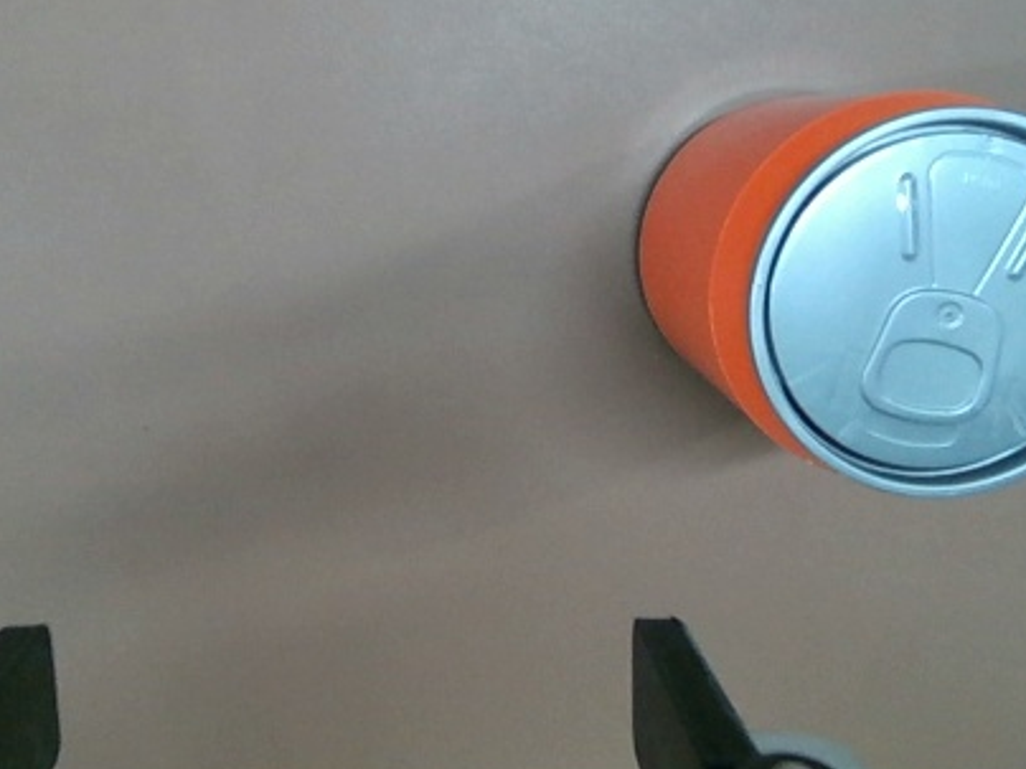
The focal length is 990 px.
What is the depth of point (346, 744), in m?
0.655
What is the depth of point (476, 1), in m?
0.571
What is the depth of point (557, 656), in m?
0.637
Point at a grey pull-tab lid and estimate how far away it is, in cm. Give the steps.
Pixel: (953, 272)
Opposite edges: (951, 110), (951, 491)
Size in the image = 491 − 110 = 381 px
True size ≈ 16.5 cm
Distance from the camera = focal length × true size / size in the image = 990 × 16.5 / 381 = 42.9 cm
